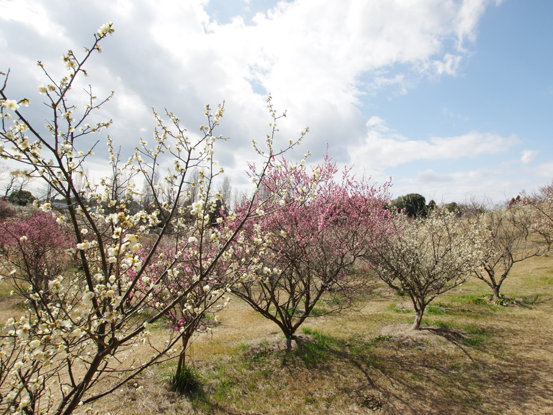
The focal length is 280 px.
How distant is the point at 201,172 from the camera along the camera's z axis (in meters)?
2.90

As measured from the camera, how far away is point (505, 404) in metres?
4.71

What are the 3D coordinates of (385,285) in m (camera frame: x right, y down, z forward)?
(5.87, 4.21, 14.79)

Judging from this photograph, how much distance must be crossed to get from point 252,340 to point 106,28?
757 cm

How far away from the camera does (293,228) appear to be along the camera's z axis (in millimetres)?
7029

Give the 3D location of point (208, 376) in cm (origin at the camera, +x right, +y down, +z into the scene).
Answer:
(-146, 366, 602)

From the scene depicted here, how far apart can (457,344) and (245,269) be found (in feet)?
21.8

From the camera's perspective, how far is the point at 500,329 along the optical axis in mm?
7823

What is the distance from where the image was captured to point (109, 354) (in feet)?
7.85

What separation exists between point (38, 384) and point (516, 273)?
19.6m

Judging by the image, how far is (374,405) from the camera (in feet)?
16.2

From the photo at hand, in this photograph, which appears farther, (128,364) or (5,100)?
(128,364)

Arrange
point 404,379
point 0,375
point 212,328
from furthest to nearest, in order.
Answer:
point 212,328
point 404,379
point 0,375

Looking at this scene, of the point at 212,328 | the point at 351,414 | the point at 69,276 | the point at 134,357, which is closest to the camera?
the point at 351,414

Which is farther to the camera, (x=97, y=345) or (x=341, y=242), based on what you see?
(x=341, y=242)

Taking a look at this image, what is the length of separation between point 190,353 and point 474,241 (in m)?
10.8

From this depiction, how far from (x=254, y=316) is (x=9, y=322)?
8801mm

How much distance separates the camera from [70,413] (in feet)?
7.18

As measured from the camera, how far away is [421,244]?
28.8 ft

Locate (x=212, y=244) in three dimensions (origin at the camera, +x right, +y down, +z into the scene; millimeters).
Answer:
(-996, 574, 4350)

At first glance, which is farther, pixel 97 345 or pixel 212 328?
pixel 212 328

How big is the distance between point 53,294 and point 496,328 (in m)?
10.3

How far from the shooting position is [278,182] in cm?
362
